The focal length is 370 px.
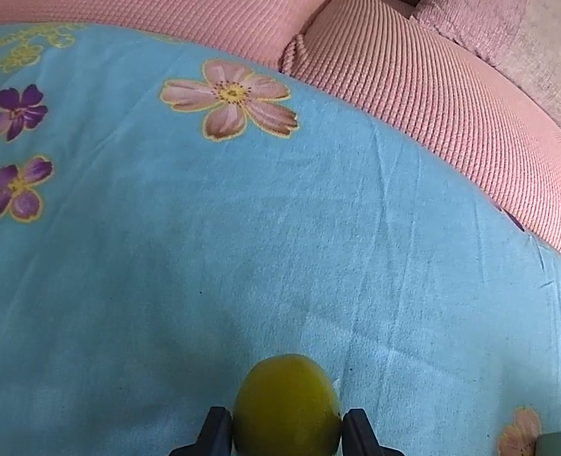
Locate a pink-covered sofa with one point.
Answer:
[133,3]

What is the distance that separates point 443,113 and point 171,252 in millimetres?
314

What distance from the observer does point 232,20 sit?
0.329 metres

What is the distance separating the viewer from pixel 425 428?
15.4 centimetres

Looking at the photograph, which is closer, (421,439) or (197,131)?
(421,439)

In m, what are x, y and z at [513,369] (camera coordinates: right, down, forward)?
(0.159, 0.085, 0.196)

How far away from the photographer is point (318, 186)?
21.0cm

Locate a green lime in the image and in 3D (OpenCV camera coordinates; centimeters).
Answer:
[285,424], at (0.1, 5.7, 9.6)

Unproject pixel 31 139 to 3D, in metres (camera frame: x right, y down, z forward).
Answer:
(-0.134, -0.058, 0.164)

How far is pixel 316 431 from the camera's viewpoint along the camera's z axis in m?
0.097

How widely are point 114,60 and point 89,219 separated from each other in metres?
0.130

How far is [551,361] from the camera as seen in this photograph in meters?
0.215

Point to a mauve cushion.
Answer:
(508, 21)

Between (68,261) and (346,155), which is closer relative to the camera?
(68,261)

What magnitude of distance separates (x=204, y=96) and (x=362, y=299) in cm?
15.6

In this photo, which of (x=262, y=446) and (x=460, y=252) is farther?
(x=460, y=252)

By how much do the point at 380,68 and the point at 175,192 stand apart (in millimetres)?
281

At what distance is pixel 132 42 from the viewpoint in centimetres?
23.0

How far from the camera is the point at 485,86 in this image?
439 mm

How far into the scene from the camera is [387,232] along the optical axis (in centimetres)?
21.0
